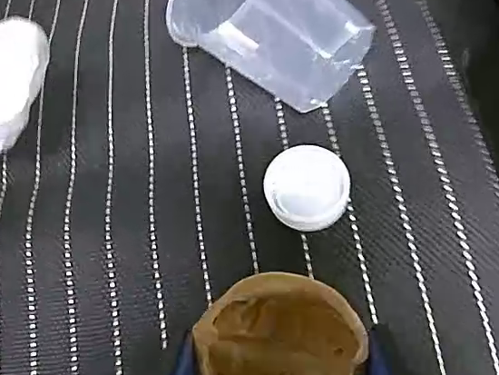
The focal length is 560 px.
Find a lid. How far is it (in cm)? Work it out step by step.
Pixel: (306, 188)
Edge pixels: (286, 150), (331, 226)
Span in the image = √((331 − 286)² + (226 − 150)²) = 88 px
Actual span ≈ 3.5 cm
Depth = focal length × actual span / span in the image = 560 × 3.5 / 88 = 22.3 cm
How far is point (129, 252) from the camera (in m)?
0.229
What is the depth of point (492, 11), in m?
0.250
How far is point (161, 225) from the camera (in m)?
0.233
